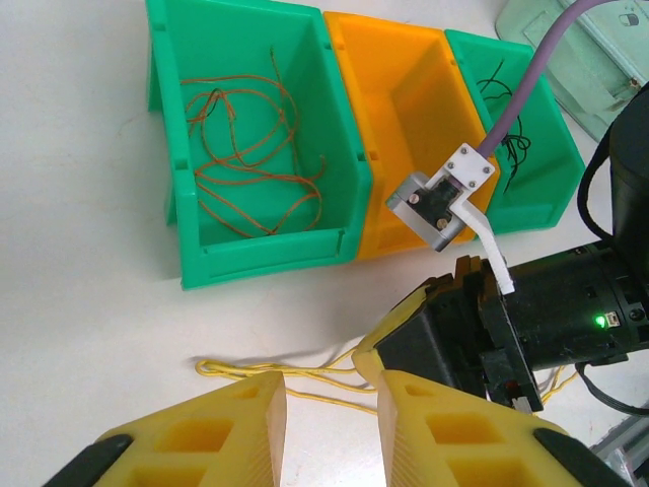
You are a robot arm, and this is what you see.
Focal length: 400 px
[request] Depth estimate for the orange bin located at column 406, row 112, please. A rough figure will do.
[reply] 38 cm
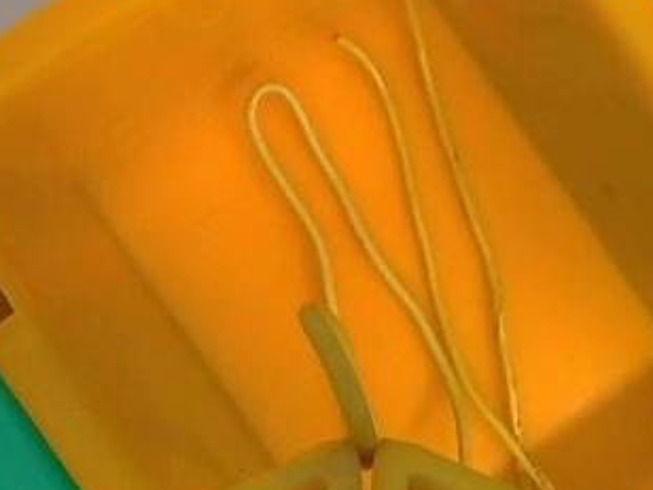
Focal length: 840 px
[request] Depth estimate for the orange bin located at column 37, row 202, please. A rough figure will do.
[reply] 16 cm
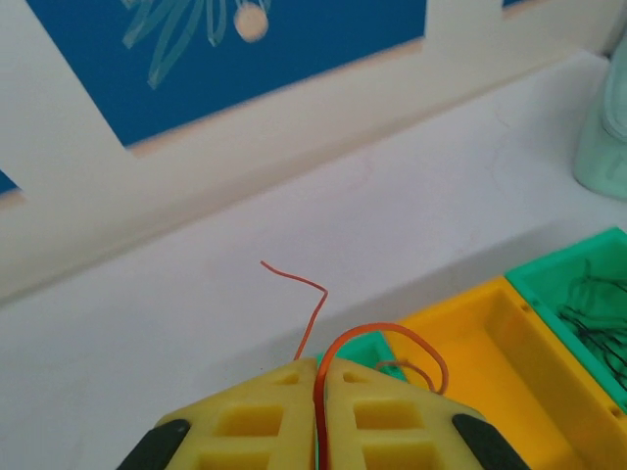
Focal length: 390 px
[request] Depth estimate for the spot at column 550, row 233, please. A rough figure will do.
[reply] 45 cm
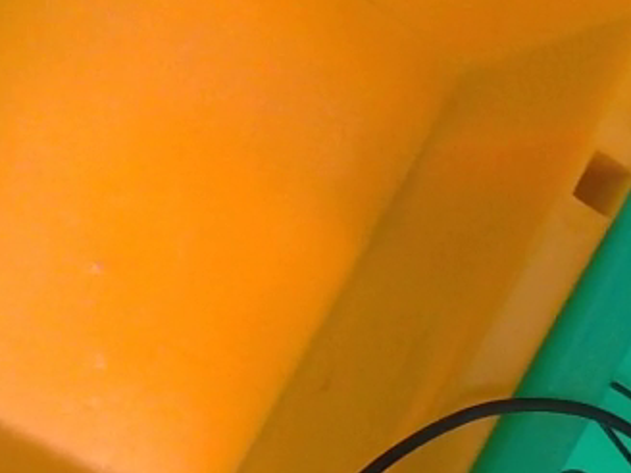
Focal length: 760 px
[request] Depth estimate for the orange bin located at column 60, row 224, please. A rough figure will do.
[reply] 16 cm
